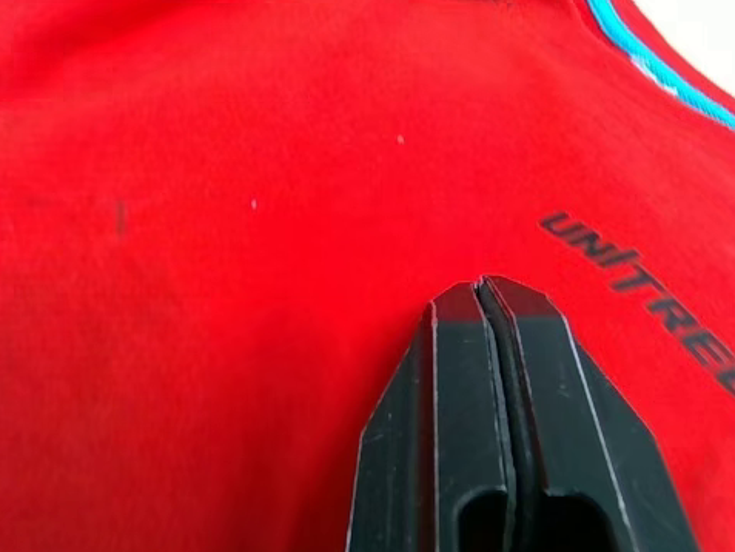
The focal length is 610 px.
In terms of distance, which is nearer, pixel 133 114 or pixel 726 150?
pixel 133 114

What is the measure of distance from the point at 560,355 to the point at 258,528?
0.140ft

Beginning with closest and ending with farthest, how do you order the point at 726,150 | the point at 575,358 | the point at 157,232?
the point at 575,358
the point at 157,232
the point at 726,150

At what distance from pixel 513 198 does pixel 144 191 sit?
65mm

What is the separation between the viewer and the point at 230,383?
0.085 metres

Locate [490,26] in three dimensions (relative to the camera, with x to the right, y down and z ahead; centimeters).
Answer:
(3.2, -6.5, 15.5)

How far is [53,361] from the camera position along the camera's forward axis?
8.3 centimetres

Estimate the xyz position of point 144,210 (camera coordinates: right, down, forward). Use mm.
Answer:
(-35, -10, 97)

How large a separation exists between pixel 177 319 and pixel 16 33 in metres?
0.066

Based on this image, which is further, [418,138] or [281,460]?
[418,138]

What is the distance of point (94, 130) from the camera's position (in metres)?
0.104

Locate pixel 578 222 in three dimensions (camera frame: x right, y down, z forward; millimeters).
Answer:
(40, -10, 113)

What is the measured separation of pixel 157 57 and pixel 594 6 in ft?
0.411

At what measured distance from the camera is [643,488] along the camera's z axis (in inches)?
2.19

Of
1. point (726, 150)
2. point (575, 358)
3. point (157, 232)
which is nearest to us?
point (575, 358)

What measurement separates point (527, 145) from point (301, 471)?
7.9 cm

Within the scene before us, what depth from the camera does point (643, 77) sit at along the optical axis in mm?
159

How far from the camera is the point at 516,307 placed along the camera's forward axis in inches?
2.99

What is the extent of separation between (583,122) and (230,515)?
0.356ft

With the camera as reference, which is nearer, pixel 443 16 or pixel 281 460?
pixel 281 460

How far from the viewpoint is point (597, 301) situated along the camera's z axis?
0.337 feet

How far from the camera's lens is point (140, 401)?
0.081m

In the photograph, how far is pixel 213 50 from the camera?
0.120 meters
